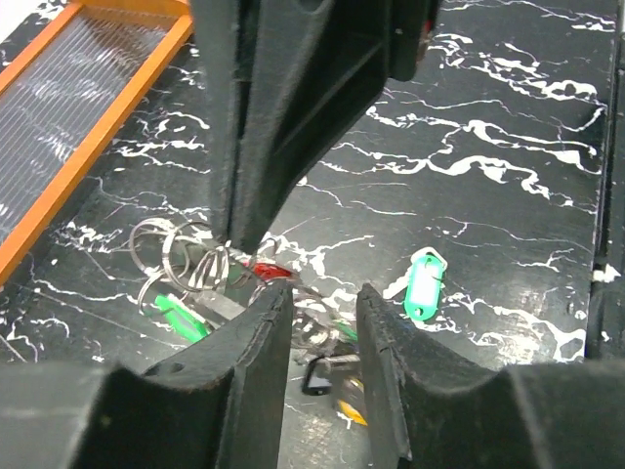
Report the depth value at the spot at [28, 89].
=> The depth is 479 millimeters.
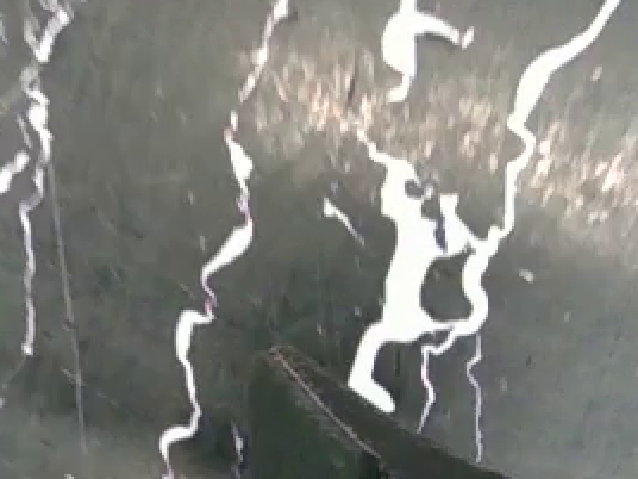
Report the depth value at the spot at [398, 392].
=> The depth is 210 millimeters.
